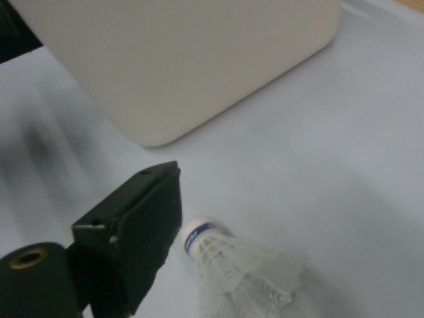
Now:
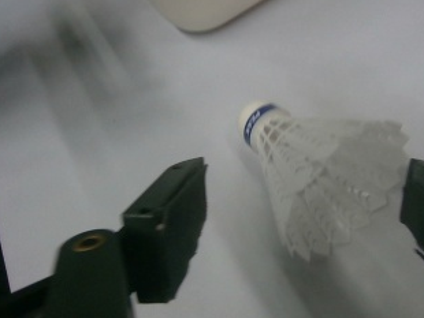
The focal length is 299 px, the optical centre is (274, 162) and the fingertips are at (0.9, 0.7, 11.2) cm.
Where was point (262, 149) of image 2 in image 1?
[199, 260]
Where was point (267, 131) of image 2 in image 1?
[207, 244]
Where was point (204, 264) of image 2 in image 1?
out of view
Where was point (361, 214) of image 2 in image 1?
[274, 310]
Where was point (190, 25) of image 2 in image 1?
[148, 143]
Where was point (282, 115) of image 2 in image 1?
[219, 233]
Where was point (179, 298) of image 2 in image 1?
out of view
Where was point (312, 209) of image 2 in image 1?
[237, 307]
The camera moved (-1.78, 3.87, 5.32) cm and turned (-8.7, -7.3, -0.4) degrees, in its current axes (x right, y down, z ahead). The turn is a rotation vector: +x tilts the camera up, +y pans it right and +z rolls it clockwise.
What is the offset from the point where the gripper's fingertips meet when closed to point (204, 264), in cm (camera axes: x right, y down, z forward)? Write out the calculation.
In image 1: out of view, so can't triangulate
Estimated depth ≈ 14.5 cm
Right of the camera = (x - centre x) · depth / focal length = (204 - 274) · 14.5 / 299 = -3.4 cm
Down from the camera = (y - centre y) · depth / focal length = (264 - 162) · 14.5 / 299 = 4.9 cm
From the fingertips = (right, down, depth) - fingertips = (-3.4, 4.9, 14.5) - (0.9, 0.7, 11.2) = (-4.3, 4.2, 3.3) cm
Would the fingertips close on that exact spot? no
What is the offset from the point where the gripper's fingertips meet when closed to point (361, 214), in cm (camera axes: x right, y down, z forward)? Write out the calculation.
In image 1: (274, 310)
Lens distortion: small
With the camera's turn undone = (274, 310) rotated by (8.7, 7.3, 0.4) degrees = (310, 258)
Parallax in x = 310 - 361 = -51 px
Pixels from centre = 310 - 274 = 36 px
Depth = (focal length · move right - pixels from centre · move ahead) / parallax = (299 · (-1.78) - 36 · 5.32) / (-51) = (-532.22 - 191.52) / (-51) = -723.74 / (-51) = 14.2 cm
Right of the camera = (x - centre x) · depth / focal length = (361 - 274) · 14.2 / 299 = 4.1 cm
Down from the camera = (y - centre y) · depth / focal length = (214 - 162) · 14.2 / 299 = 2.5 cm
From the fingertips = (right, down, depth) - fingertips = (4.1, 2.5, 14.2) - (0.9, 0.7, 11.2) = (3.2, 1.8, 3.0) cm
Would the fingertips close on that exact spot? no
